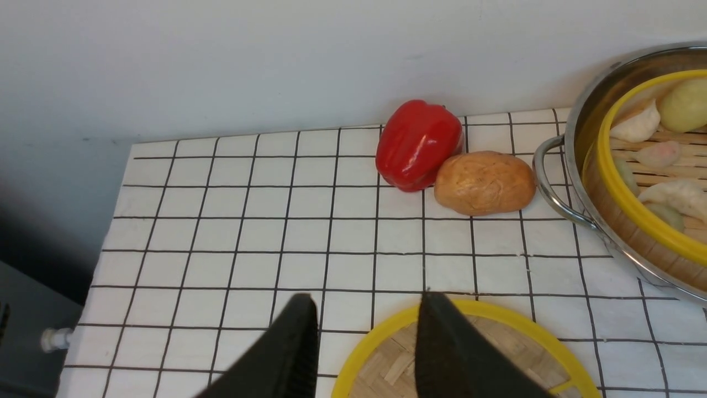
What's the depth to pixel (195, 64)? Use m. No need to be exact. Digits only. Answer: 0.51
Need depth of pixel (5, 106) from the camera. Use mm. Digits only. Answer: 561
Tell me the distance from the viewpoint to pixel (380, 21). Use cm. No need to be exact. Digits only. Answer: 46
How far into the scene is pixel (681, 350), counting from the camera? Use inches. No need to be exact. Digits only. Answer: 16
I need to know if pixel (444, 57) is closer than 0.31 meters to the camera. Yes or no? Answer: no
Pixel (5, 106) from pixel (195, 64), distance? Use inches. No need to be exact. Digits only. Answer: 9
